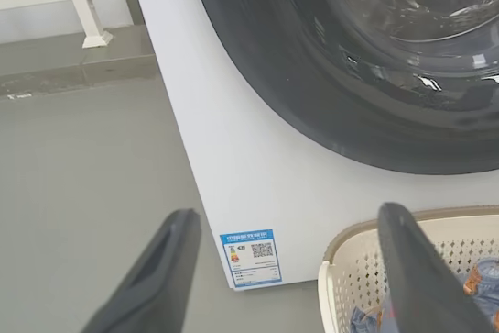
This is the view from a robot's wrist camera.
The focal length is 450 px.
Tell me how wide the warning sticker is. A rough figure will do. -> Around 6 cm across.
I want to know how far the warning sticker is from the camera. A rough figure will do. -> I'd estimate 56 cm.
